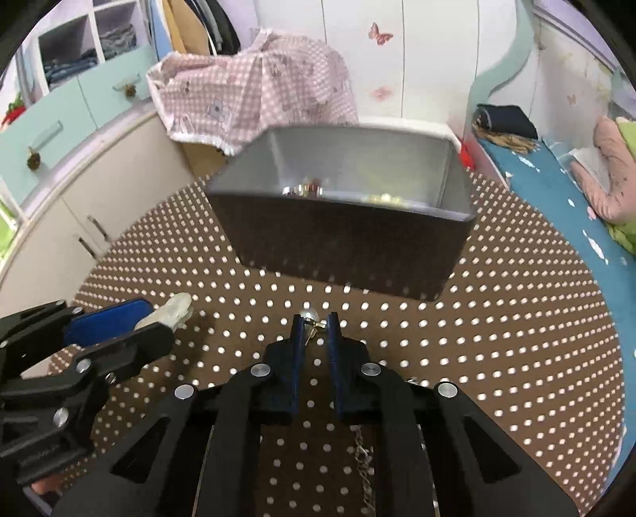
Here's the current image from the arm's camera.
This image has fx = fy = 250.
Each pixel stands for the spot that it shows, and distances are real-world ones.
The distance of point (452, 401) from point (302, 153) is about 20 centimetres.
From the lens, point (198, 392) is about 7 centimetres away.
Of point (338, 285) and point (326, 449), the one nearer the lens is point (326, 449).
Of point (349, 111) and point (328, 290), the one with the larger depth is point (349, 111).
